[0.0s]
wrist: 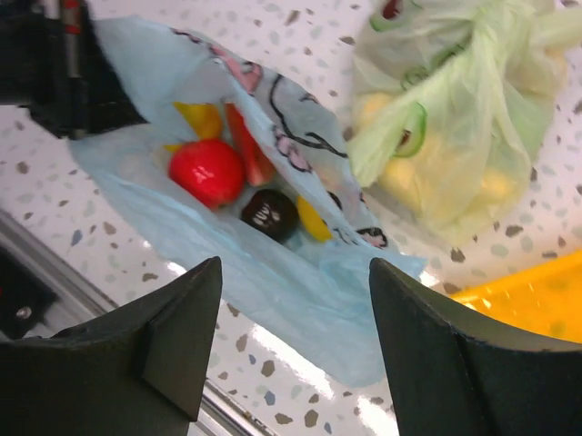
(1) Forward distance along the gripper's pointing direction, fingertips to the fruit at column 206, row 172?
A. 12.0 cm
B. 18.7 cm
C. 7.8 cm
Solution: B
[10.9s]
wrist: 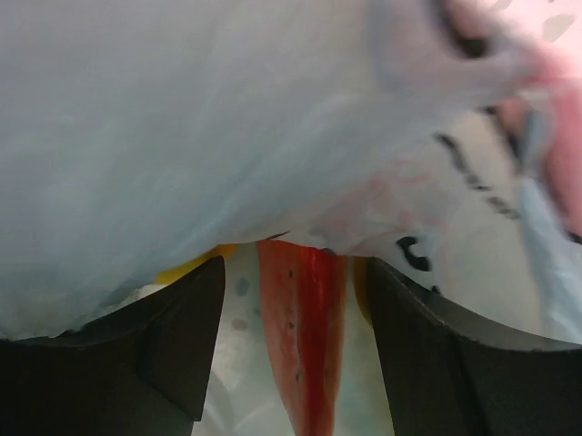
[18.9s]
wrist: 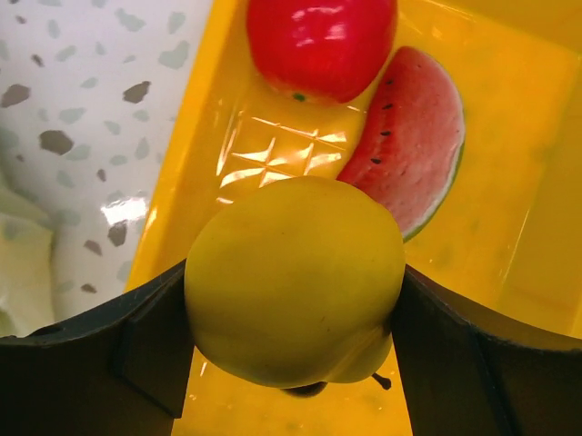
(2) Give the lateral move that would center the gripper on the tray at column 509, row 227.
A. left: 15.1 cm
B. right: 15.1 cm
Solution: B
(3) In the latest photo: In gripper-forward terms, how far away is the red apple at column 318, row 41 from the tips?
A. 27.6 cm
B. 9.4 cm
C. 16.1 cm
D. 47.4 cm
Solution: B
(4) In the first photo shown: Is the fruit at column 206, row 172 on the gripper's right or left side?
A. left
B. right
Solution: A
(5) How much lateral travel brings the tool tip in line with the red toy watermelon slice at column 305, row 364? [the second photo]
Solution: Right: 0.4 cm.
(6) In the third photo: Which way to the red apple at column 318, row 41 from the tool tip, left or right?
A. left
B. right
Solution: B
